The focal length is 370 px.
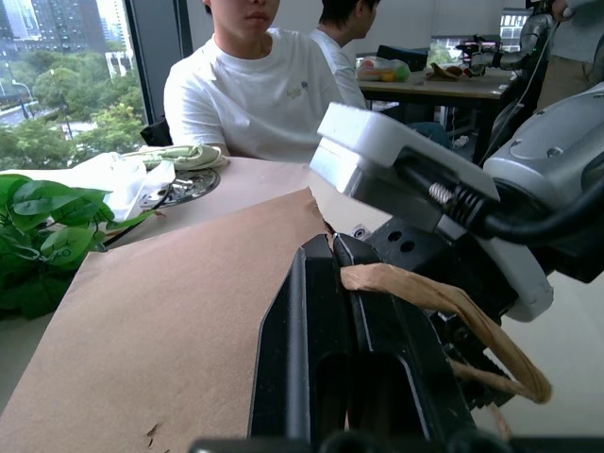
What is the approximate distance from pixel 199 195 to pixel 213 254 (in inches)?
16.54

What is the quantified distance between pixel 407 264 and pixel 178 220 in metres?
0.414

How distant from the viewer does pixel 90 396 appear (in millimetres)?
123

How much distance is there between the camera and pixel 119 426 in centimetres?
11.2

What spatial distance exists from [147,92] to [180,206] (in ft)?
1.798

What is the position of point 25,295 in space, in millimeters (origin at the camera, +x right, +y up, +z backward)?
(-249, -58, -330)

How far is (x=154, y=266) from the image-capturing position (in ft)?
0.572

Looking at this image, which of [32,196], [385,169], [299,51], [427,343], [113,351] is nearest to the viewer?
[427,343]

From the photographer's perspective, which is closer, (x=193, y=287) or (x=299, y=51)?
(x=193, y=287)

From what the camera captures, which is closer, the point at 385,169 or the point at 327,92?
the point at 385,169

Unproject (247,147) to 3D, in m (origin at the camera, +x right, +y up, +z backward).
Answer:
(-0.130, 0.195, -0.879)

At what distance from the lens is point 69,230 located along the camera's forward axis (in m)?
0.363

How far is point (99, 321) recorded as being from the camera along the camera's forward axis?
152mm

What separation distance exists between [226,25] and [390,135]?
851 millimetres

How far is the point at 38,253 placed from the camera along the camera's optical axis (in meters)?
0.339

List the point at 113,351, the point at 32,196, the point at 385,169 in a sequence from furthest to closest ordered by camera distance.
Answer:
the point at 32,196 → the point at 113,351 → the point at 385,169

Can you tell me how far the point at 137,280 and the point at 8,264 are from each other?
0.248m

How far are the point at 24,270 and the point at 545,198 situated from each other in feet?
1.327

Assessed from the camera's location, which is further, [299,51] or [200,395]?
[299,51]

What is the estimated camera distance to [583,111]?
0.152 meters

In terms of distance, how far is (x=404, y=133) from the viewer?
3.76 inches

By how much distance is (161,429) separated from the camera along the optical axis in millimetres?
107

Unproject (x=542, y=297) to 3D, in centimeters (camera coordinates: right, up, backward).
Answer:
(9.1, -2.5, -14.0)
